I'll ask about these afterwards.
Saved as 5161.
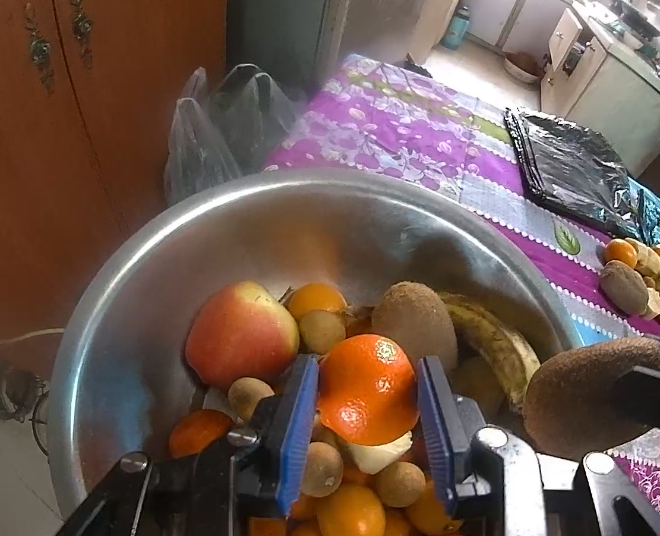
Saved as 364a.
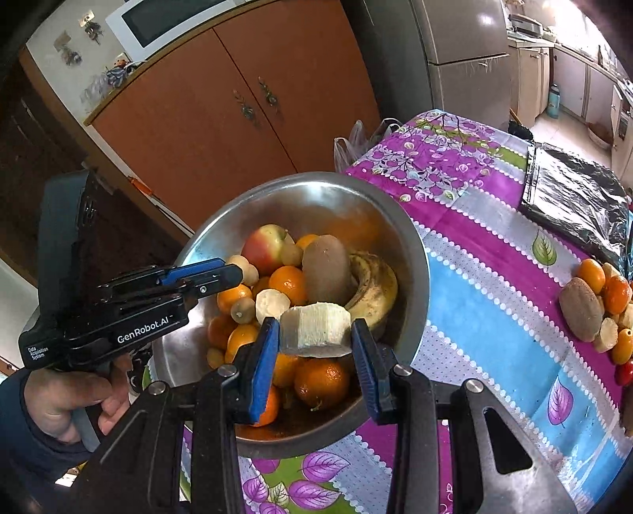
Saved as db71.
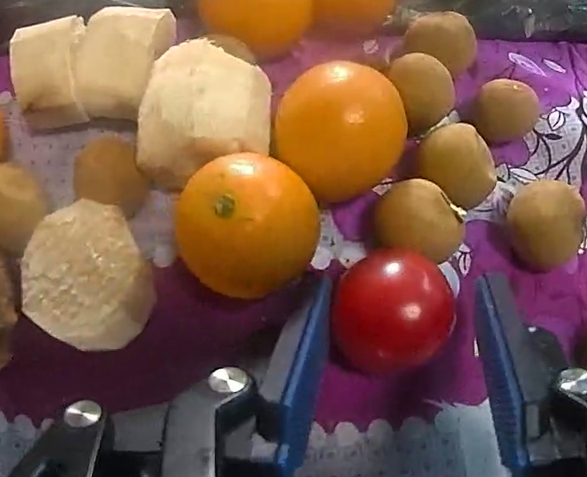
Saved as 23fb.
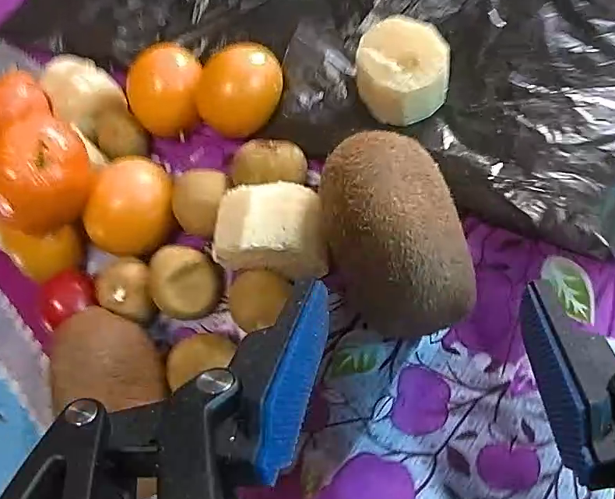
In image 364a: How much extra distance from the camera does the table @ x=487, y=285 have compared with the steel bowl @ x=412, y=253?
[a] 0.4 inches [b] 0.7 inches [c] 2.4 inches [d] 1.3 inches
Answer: d
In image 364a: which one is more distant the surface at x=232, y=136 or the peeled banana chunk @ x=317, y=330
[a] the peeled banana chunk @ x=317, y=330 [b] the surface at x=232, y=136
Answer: b
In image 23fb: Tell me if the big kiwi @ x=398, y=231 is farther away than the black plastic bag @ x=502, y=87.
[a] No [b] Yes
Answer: a
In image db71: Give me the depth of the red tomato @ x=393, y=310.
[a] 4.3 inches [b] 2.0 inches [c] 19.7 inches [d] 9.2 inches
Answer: a
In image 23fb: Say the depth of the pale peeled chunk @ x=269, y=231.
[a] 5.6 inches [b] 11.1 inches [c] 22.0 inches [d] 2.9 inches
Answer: a
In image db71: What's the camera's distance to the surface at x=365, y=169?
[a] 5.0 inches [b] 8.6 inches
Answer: a
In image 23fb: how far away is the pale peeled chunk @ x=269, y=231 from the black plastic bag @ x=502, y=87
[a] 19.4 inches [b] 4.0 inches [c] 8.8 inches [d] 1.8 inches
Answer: b
